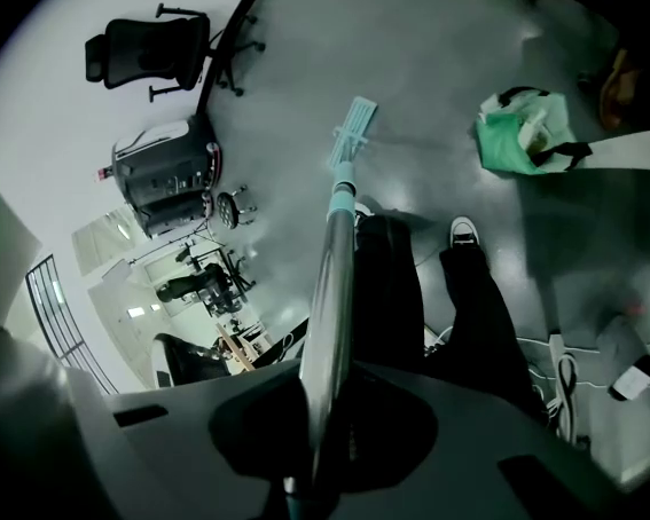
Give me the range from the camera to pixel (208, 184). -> Its depth is about 1.7 meters.
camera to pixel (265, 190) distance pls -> 1.3 meters.
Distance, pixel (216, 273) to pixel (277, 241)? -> Close to 1.1 meters.
